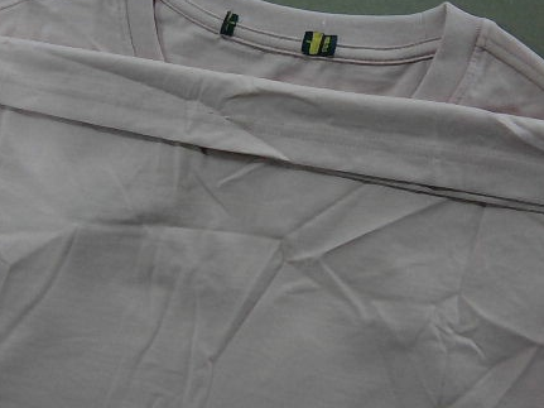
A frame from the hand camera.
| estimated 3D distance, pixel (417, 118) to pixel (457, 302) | 9.1 centimetres |
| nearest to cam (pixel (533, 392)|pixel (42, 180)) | pixel (533, 392) |
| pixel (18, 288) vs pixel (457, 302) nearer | pixel (457, 302) |
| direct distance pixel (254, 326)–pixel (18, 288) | 14.4 centimetres |
